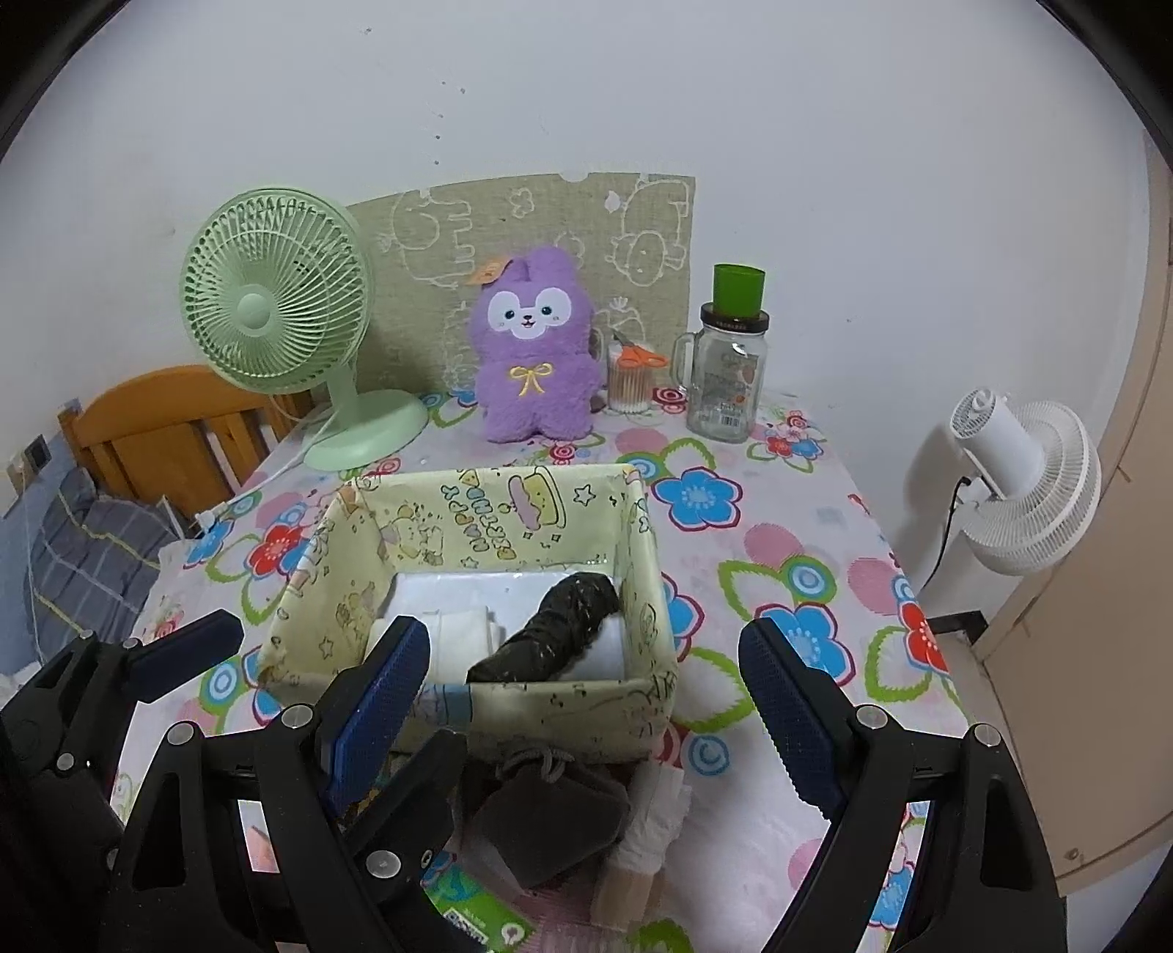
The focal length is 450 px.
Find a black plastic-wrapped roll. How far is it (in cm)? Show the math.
Location: (568, 616)
Endpoints: (528, 620), (571, 662)
Size in the image = √((571 - 528)² + (662 - 620)²) = 60 px
Physical size ≈ 3.3 cm
Depth = focal length · physical size / size in the image = 450 · 3.3 / 60 = 24.8 cm
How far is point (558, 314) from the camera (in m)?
0.452
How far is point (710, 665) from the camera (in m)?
0.274
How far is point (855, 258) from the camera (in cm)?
45.0
